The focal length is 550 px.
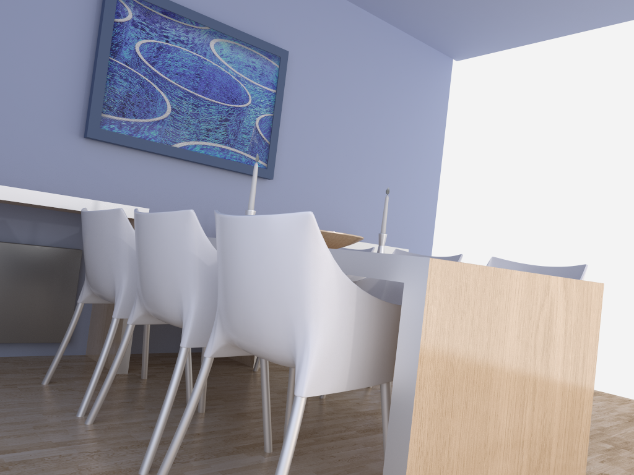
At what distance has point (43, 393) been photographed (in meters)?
2.28

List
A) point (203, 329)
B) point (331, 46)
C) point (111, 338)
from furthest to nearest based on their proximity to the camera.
point (331, 46) > point (111, 338) > point (203, 329)

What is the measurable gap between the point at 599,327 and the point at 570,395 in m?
0.29

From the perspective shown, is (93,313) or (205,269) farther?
(93,313)

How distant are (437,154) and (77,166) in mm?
3196

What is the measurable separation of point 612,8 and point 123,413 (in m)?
4.06

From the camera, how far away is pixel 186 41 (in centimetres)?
331

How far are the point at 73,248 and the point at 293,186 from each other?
159 cm

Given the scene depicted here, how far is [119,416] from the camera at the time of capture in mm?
2092

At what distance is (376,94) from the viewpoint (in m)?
4.50

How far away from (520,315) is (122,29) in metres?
2.62

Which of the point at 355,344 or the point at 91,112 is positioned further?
the point at 91,112

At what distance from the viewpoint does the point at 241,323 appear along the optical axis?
143 centimetres

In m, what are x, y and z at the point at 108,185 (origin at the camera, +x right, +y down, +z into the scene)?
(-1.18, -0.30, 3.11)

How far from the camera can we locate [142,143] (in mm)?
3157

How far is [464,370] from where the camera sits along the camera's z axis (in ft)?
4.62

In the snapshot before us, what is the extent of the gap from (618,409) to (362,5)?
11.0ft

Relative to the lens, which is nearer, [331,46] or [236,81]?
[236,81]

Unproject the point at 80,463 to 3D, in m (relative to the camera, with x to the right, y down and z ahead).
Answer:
(-0.70, 0.67, 1.63)

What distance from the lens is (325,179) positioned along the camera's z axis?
417cm

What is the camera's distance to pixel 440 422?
1.35 metres

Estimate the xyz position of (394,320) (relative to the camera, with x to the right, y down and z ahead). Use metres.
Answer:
(0.21, 0.22, 1.46)

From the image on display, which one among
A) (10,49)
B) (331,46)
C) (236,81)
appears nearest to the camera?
(10,49)
